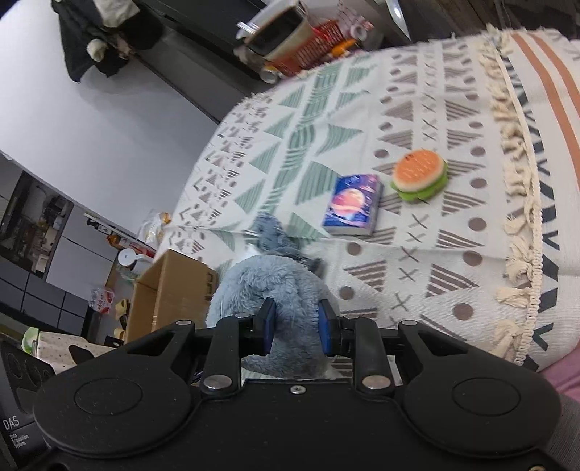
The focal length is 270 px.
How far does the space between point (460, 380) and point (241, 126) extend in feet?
2.176

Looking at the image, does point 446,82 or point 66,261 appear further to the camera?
point 66,261

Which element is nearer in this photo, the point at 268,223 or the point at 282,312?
the point at 282,312

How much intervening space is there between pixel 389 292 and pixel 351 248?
0.199ft

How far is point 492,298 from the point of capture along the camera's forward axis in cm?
16.8

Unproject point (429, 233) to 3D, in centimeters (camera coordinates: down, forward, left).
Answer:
(-0.5, 23.4, -12.3)

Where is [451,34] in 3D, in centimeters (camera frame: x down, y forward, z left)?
(-62.0, 54.2, -46.4)

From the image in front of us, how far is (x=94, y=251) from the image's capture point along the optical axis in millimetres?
2032

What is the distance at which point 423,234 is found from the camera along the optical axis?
0.236 m

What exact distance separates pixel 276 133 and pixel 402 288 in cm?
38.2

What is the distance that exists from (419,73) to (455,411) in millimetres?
426

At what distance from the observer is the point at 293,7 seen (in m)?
0.450

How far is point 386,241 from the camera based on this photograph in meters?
0.256

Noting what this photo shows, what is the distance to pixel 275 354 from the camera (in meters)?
0.132

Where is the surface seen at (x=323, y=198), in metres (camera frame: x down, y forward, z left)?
(-0.049, 0.332, -0.031)

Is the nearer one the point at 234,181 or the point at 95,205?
the point at 234,181

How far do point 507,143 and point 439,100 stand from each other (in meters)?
0.113

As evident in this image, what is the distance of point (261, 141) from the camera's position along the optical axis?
51.4cm

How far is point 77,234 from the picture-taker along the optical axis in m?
1.880

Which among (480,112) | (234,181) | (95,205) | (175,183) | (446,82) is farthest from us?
(175,183)

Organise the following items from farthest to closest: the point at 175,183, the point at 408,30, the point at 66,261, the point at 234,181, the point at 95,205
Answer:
the point at 66,261
the point at 175,183
the point at 95,205
the point at 408,30
the point at 234,181

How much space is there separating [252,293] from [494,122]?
12.14 inches

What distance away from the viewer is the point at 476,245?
0.197 meters
